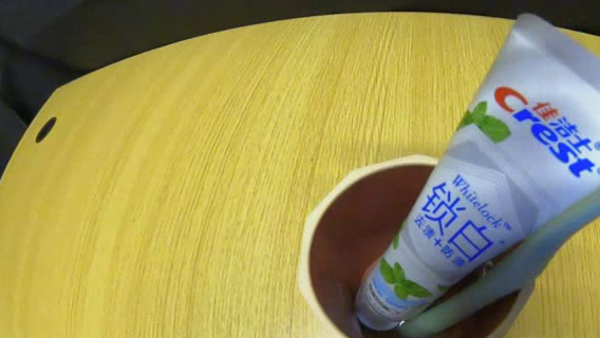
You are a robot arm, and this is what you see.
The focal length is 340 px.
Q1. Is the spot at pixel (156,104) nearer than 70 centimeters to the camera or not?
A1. Yes

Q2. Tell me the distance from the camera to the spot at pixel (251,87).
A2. 34.3 centimeters

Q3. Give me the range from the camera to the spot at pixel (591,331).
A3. 12.9 centimeters

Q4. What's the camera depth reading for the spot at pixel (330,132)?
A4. 28.2 centimeters

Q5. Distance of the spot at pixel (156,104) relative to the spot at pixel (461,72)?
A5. 33.8 centimeters

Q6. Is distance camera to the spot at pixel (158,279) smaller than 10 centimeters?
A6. No

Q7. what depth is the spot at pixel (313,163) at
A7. 27.0 centimeters

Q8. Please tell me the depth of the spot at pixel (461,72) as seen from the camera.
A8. 28.1 centimeters

